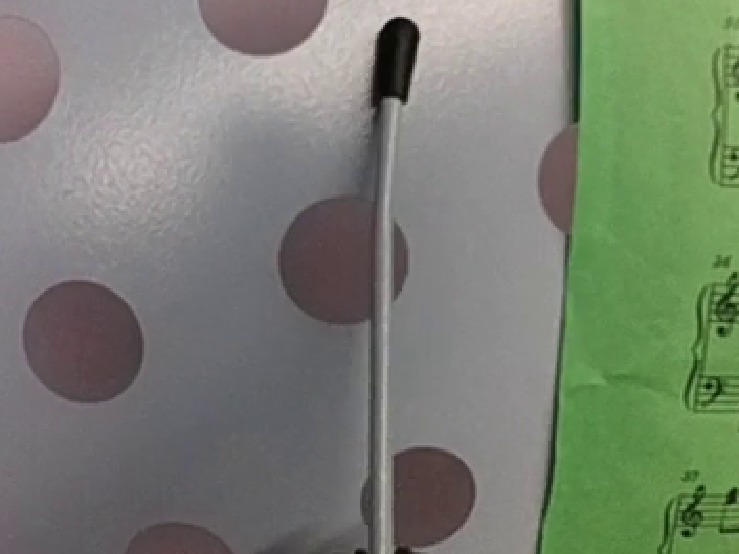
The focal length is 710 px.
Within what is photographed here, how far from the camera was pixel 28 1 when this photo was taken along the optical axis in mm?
104

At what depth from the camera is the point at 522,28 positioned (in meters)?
0.114

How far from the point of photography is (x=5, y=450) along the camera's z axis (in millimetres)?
116

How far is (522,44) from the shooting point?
115 mm

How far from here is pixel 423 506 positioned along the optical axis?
137mm

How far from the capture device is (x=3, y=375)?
0.375ft

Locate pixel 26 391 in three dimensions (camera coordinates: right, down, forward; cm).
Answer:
(-6.0, 2.1, 11.5)

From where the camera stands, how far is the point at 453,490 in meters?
0.137

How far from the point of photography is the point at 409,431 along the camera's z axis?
0.134m

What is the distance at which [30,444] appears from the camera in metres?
0.117
